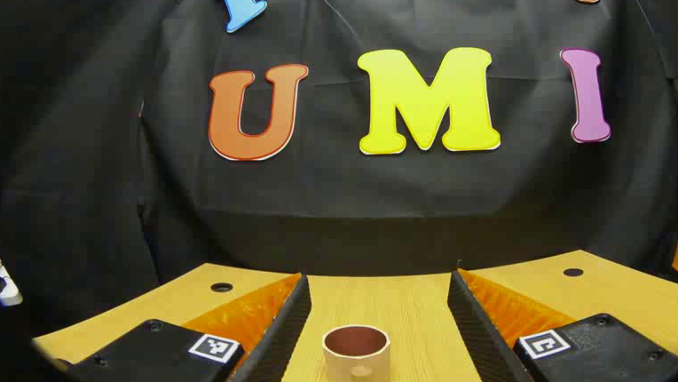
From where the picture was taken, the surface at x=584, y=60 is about 48.0 centimetres away.
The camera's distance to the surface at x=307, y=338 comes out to 40.2 centimetres.
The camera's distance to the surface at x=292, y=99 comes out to 67.3 centimetres.
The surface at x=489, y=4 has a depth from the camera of 56.5 centimetres.
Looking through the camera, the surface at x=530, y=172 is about 56.9 centimetres away.
